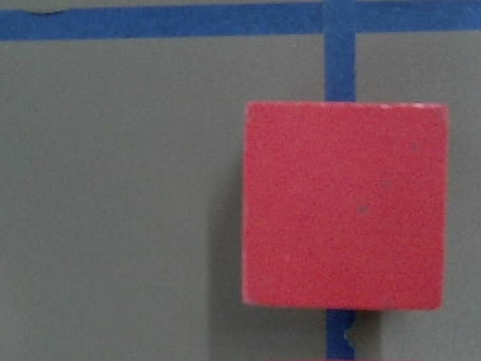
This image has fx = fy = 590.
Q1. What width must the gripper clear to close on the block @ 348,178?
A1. approx. 4.9 cm

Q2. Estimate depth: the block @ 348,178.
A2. approx. 14.4 cm

